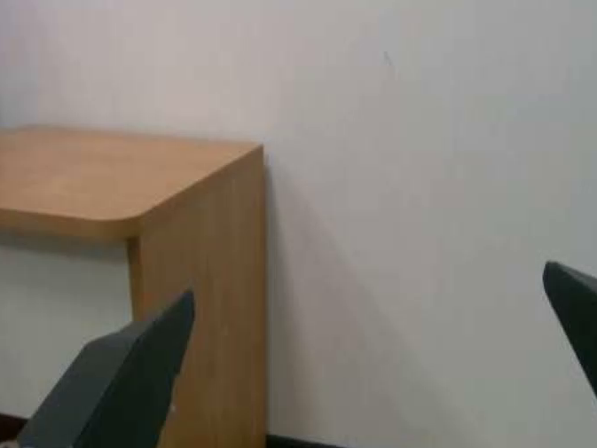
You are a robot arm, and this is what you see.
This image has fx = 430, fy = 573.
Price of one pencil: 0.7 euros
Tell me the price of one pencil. 0.7 euros
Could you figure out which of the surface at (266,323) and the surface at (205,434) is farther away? The surface at (266,323) is further.
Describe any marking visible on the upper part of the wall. There is a small, thin dark mark on the otherwise plain wall.
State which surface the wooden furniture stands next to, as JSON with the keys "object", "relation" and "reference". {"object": "wooden furniture", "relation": "next to", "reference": "wall"}
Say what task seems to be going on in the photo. No clear task can be made out, as the gripper appears open and is not holding anything.
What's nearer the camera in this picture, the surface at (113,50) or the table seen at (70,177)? I'd say the table seen at (70,177).
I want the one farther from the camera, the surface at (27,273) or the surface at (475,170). That's the surface at (475,170).
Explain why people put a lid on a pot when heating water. A lid keeps heat and steam in, so the water boils faster.
